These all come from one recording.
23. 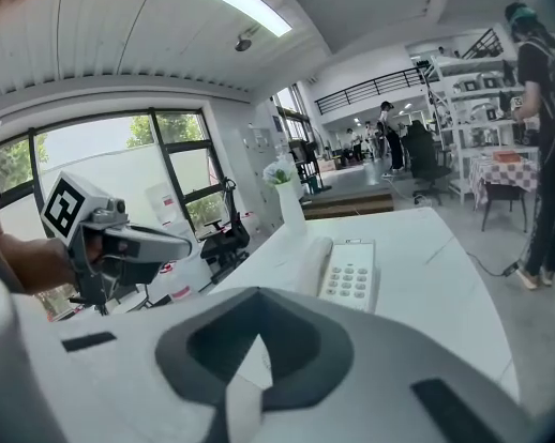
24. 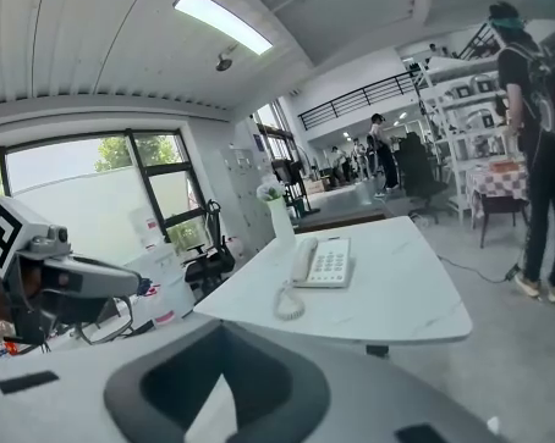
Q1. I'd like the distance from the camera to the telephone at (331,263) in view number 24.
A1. The camera is separated from the telephone at (331,263) in view number 24 by 55 centimeters.

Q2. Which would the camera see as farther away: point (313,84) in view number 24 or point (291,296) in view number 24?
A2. Between point (313,84) in view number 24 and point (291,296) in view number 24, the greater distance from the camera belongs to point (313,84) in view number 24.

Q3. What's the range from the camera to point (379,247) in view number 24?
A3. The distance between the lens and point (379,247) in view number 24 is 64 centimeters.

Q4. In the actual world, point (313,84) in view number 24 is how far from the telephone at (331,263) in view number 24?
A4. Measured in 3D, the distance from point (313,84) in view number 24 to the telephone at (331,263) in view number 24 is 770 centimeters.

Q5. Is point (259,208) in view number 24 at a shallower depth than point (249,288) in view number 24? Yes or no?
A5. No.

